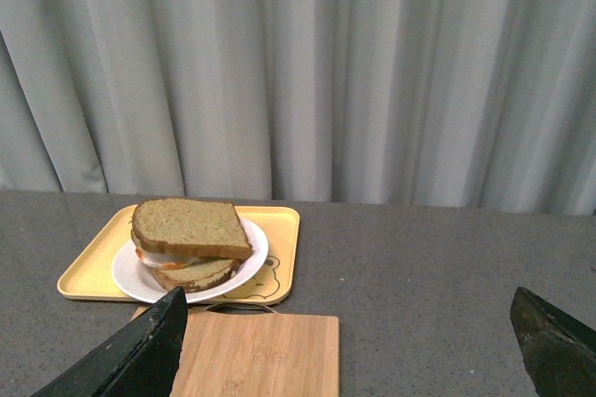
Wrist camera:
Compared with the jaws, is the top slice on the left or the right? left
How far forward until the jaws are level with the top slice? 34.2 cm
